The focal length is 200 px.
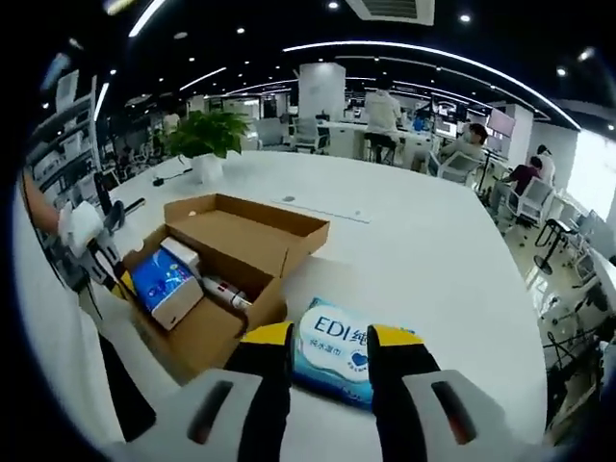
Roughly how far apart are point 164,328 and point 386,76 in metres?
6.525

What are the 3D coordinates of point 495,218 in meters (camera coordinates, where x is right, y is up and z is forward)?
(2.452, 0.249, 2.154)

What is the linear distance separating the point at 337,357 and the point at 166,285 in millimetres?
262

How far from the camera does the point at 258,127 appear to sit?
109.82 inches

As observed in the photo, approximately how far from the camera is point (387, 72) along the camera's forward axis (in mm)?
4180

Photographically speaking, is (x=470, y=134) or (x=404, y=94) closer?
(x=470, y=134)

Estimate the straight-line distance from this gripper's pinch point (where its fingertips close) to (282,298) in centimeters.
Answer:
13.7

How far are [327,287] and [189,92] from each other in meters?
7.024

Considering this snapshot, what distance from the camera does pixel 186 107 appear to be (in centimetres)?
417.0

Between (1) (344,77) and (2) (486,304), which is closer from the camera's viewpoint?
(2) (486,304)

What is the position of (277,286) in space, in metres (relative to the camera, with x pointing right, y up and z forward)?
(-0.054, -0.060, 0.229)

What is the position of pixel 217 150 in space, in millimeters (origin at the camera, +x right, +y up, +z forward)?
(-417, 329, 663)

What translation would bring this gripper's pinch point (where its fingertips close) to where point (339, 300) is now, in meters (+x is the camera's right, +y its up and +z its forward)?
(0.012, -0.048, 0.183)

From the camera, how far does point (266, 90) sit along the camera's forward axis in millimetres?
4782

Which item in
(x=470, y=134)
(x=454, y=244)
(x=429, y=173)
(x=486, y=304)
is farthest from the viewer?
(x=429, y=173)

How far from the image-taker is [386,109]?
2.110m

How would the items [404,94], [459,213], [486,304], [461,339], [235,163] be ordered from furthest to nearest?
1. [404,94]
2. [235,163]
3. [459,213]
4. [486,304]
5. [461,339]

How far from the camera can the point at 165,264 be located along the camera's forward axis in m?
0.270

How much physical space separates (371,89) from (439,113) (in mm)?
3253

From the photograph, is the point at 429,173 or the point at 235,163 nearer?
the point at 235,163

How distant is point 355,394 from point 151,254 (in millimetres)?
406

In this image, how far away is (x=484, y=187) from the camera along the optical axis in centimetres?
270.7

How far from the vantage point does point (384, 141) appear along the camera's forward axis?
2.364m

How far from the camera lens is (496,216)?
2.169 metres

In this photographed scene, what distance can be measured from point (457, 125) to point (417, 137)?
31.92 inches

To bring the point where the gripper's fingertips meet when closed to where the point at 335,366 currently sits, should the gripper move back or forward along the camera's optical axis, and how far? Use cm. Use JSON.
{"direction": "forward", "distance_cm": 4.1}

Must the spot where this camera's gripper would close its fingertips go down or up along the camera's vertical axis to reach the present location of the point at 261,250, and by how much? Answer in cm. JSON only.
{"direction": "up", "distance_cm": 3.3}
